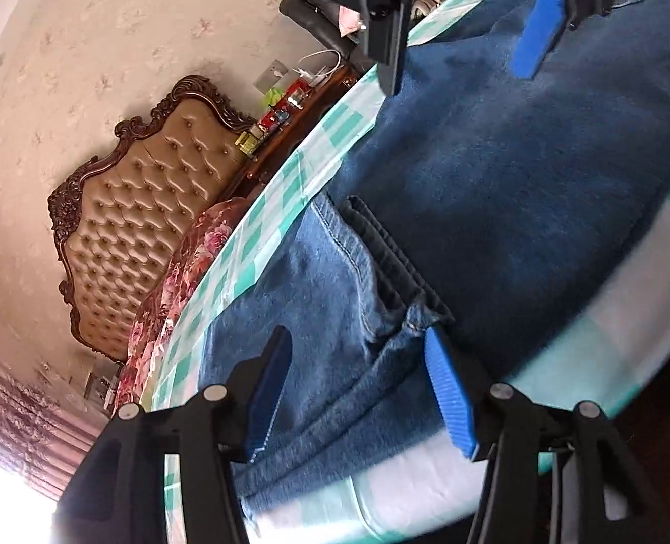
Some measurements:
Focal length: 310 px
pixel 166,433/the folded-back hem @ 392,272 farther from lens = folded-back hem @ 392,272
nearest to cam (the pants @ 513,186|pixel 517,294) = pixel 517,294
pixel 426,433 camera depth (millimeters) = 107
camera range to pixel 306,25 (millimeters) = 1027
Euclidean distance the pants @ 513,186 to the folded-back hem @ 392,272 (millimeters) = 73
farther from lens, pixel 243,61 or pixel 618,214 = pixel 243,61
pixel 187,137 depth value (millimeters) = 1320
